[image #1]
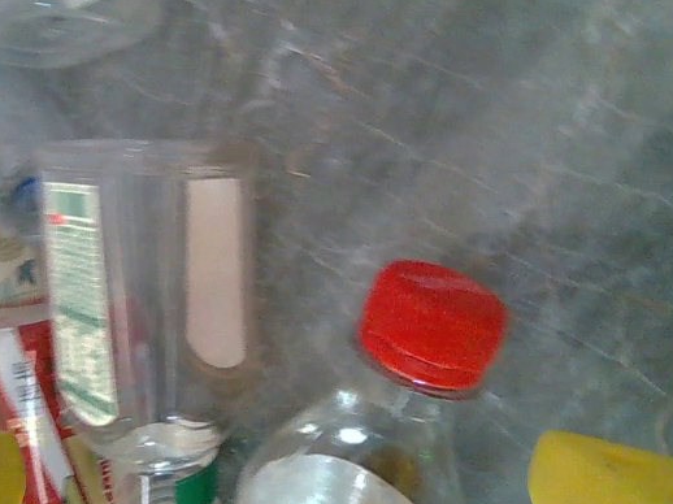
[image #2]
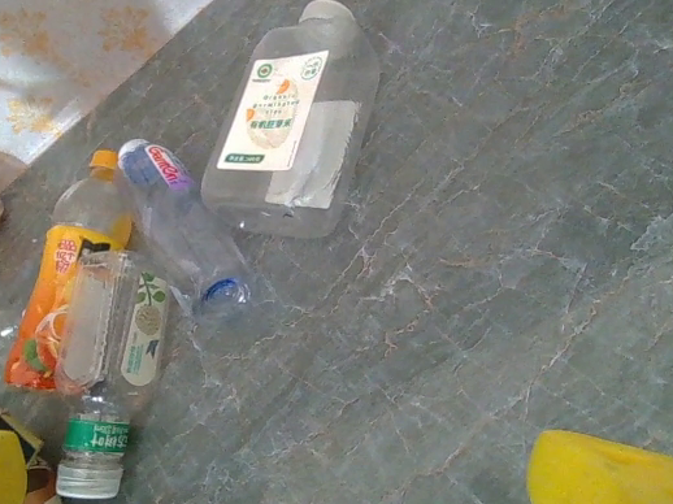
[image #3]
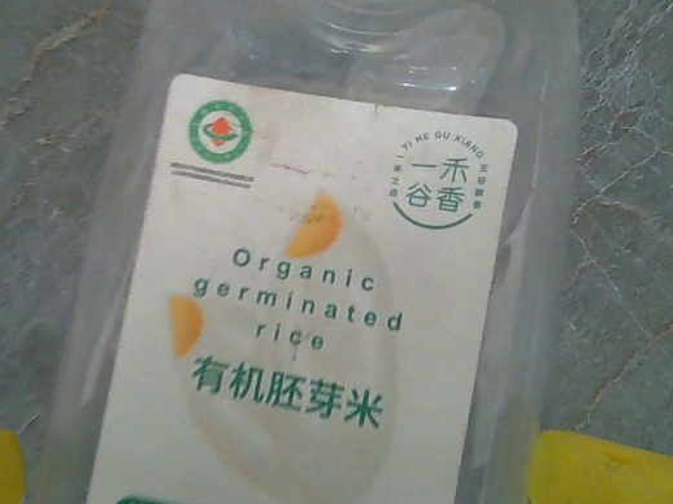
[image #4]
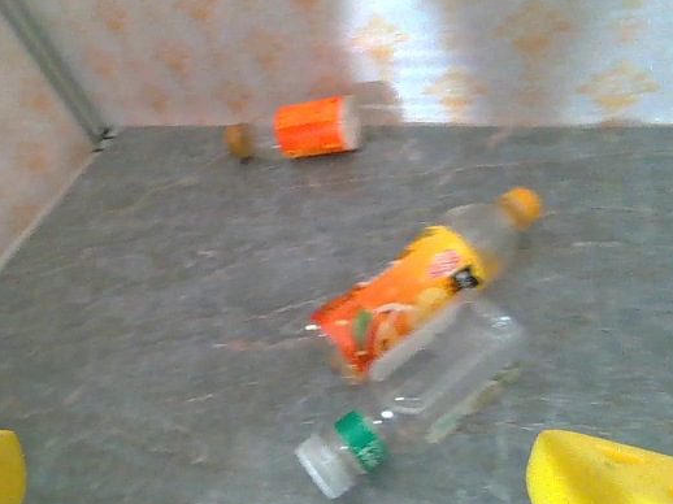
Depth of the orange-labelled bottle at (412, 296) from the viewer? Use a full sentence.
From where the picture was taken, the orange-labelled bottle at (412, 296) is about 14.2 inches away.

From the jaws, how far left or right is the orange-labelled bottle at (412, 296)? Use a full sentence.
I need to move sideways to line up with the orange-labelled bottle at (412, 296), and the move is 3.8 inches right.

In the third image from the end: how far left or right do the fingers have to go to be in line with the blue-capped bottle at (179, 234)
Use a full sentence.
The side offset from the fingertips to the blue-capped bottle at (179, 234) works out to 2.5 inches left.

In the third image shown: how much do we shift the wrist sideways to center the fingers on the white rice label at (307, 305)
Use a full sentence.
To line the gripper up with the white rice label at (307, 305), it needs to move 0.2 inches right.

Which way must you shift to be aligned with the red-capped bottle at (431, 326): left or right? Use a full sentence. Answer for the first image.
The side of the gripper that the red-capped bottle at (431, 326) is on is the right.

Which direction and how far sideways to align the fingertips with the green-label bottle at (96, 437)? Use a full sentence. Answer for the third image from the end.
Lining my fingers up with the green-label bottle at (96, 437) takes a sideways move of 4.5 inches left.

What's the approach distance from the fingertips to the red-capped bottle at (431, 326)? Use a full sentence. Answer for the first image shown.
Moving straight along its axis, the tool tip reaches the level of the red-capped bottle at (431, 326) after 0.7 inches.

